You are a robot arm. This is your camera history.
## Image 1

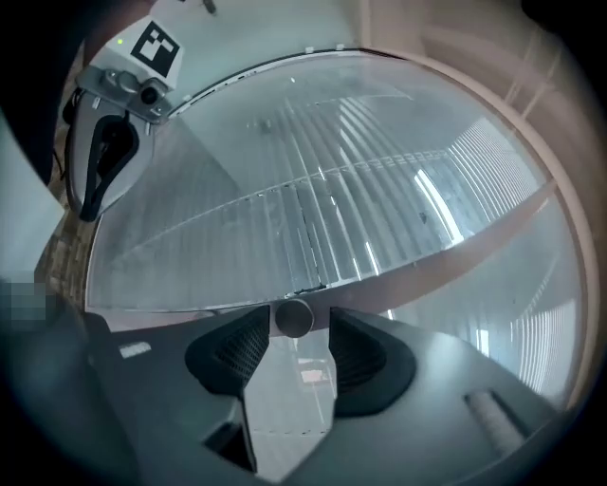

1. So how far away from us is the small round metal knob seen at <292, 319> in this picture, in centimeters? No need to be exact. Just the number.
10
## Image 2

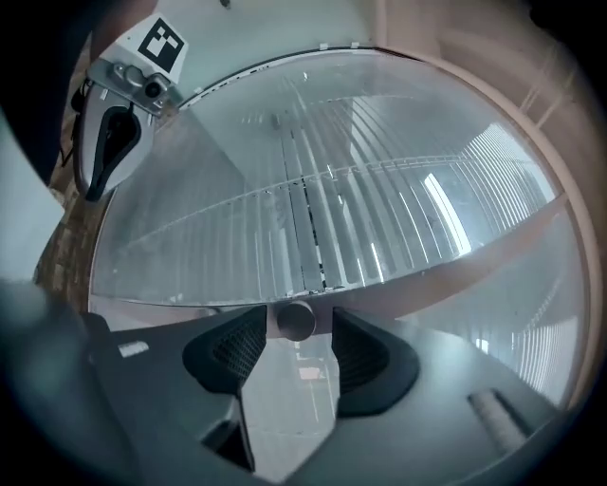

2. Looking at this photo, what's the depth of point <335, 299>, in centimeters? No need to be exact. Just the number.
12
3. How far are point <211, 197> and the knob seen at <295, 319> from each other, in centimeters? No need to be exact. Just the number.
24
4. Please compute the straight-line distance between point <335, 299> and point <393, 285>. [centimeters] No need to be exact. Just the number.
5
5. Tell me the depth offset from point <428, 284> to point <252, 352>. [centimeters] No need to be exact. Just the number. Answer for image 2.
-2
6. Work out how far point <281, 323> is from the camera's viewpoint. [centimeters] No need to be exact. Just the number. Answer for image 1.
10
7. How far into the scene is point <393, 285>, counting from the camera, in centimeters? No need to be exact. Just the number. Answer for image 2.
11
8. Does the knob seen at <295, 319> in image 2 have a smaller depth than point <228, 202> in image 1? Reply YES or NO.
YES
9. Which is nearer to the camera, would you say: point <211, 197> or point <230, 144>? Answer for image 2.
point <211, 197>
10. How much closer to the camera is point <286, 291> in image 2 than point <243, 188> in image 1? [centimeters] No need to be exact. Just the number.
7
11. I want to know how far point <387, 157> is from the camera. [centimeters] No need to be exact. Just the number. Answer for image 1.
19
